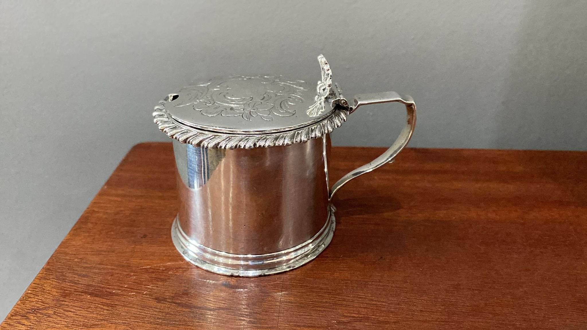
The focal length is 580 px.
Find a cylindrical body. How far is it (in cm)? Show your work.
Pixel: (253, 206)
Endpoints: (178, 214), (328, 196)
Apparent size = √((328 - 178)² + (214 - 196)²) = 151 px
Actual size ≈ 5.6 cm
Depth = focal length × actual size / apparent size = 580 × 5.6 / 151 = 21.5 cm
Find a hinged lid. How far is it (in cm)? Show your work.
Pixel: (252, 111)
Endpoints: (155, 119), (345, 104)
Apparent size = √((345 - 155)² + (119 - 104)²) = 191 px
Actual size ≈ 6.7 cm
Depth = focal length × actual size / apparent size = 580 × 6.7 / 191 = 20.3 cm
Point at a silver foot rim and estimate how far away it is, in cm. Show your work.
Pixel: (252, 260)
Endpoints: (183, 256), (327, 245)
Apparent size = √((327 - 183)² + (256 - 245)²) = 144 px
Actual size ≈ 5.5 cm
Depth = focal length × actual size / apparent size = 580 × 5.5 / 144 = 22.2 cm
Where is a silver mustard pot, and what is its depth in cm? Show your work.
Pixel: (260, 168)
Endpoints: (187, 259), (331, 73)
Apparent size = √((331 - 187)² + (259 - 73)²) = 235 px
Actual size ≈ 8.6 cm
Depth = focal length × actual size / apparent size = 580 × 8.6 / 235 = 21.2 cm
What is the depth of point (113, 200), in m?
0.259
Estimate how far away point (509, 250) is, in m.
0.230
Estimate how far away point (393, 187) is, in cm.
27.2
